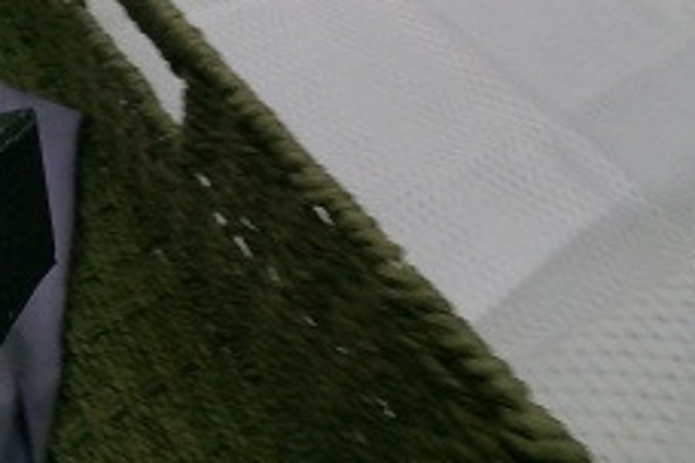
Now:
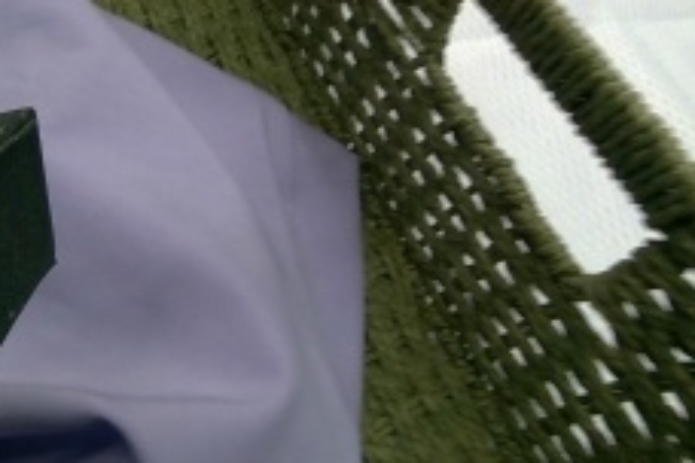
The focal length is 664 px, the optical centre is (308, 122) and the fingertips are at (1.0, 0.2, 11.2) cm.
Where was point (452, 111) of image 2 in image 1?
[91, 39]
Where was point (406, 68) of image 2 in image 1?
[68, 18]
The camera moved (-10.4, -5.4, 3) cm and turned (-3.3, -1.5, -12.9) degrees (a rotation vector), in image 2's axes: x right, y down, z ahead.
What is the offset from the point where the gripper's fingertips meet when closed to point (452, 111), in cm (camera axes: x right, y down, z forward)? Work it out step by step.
Same point in image 1: (91, 39)
Lens distortion: small
With the camera's turn undone = (91, 39) rotated by (3.3, 1.5, 12.9) degrees = (136, -44)
Parallax in x = 136 - 452 = -316 px
Pixels from centre = 136 - 308 = -172 px
Depth = (focal length * move right - pixels from centre * move ahead) / parallax = (664 * (-10.4) - (-172) * 3) / (-316) = (-6905.6 - (-516)) / (-316) = -6389.6 / (-316) = 20.2 cm
Right of the camera = (x - centre x) * depth / focal length = (452 - 308) * 20.2 / 664 = 4.4 cm
Down from the camera = (y - centre y) * depth / focal length = (111 - 122) * 20.2 / 664 = -0.3 cm
Offset = (right, down, depth) - fingertips = (4.4, -0.3, 20.2) - (1.0, 0.2, 11.2) = (3.4, -0.5, 9.0) cm
Between the fingers? no
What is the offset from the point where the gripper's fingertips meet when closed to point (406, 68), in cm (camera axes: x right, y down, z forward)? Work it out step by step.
Same point in image 1: (68, 18)
Lens distortion: small
With the camera's turn undone = (68, 18) rotated by (3.3, 1.5, 12.9) degrees = (118, -70)
Parallax in x = 118 - 406 = -288 px
Pixels from centre = 118 - 308 = -190 px
Depth = (focal length * move right - pixels from centre * move ahead) / parallax = (664 * (-10.4) - (-190) * 3) / (-288) = (-6905.6 - (-570)) / (-288) = -6335.6 / (-288) = 22.0 cm
Right of the camera = (x - centre x) * depth / focal length = (406 - 308) * 22.0 / 664 = 3.2 cm
Down from the camera = (y - centre y) * depth / focal length = (68 - 122) * 22.0 / 664 = -1.8 cm
Offset = (right, down, depth) - fingertips = (3.2, -1.8, 22.0) - (1.0, 0.2, 11.2) = (2.2, -2.0, 10.8) cm
Between the fingers? no
